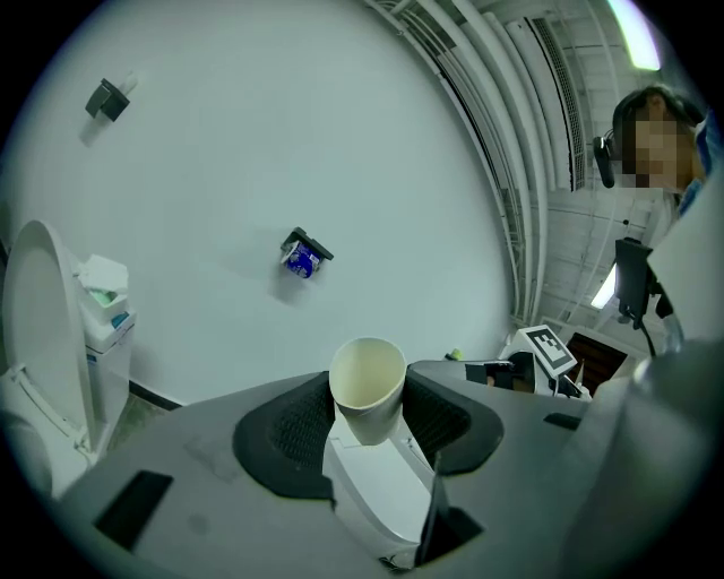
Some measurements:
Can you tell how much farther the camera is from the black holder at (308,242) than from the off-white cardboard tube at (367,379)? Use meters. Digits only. 0.498
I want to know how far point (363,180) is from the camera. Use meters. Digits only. 0.694
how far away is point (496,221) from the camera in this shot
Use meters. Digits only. 1.489
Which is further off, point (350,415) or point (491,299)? point (491,299)
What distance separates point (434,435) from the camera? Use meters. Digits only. 0.062
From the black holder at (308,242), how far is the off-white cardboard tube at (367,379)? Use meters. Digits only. 0.587
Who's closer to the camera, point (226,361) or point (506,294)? point (226,361)
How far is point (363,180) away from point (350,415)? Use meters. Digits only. 0.829
